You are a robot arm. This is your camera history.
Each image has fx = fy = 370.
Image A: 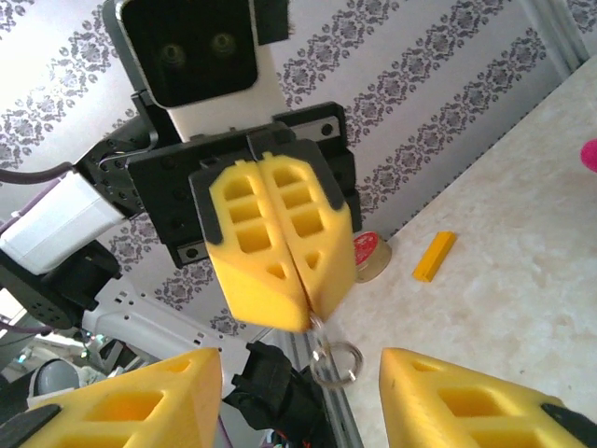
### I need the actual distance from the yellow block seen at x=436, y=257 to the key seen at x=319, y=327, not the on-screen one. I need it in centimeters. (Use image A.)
About 49.9 cm

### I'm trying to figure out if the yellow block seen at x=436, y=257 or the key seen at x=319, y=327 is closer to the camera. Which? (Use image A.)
The key

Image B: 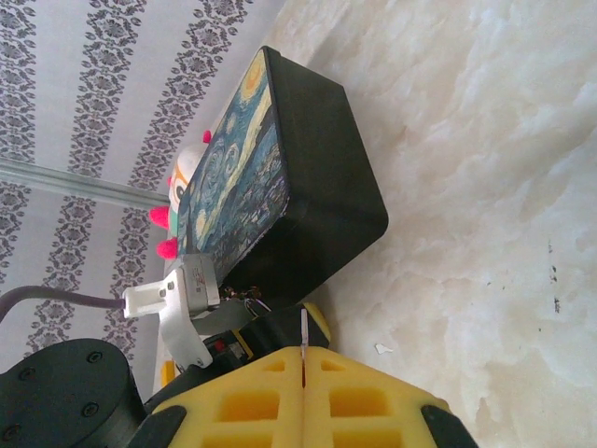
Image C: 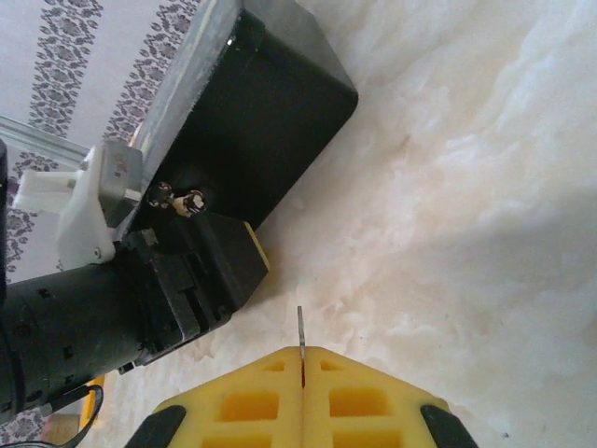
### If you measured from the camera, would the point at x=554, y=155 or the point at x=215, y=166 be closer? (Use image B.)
The point at x=554, y=155

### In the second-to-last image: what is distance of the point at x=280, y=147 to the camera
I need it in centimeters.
About 24.3 cm

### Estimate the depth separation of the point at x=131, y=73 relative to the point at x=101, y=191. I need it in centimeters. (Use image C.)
About 41.8 cm

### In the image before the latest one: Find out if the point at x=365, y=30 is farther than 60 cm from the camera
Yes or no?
No

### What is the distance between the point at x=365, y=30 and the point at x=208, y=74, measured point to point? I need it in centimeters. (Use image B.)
About 39.3 cm

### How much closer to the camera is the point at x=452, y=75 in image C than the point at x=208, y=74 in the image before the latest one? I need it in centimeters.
47.8 cm

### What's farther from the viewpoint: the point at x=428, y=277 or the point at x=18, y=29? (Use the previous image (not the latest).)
The point at x=18, y=29

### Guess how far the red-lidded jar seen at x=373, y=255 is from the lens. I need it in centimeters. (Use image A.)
About 66.0 cm

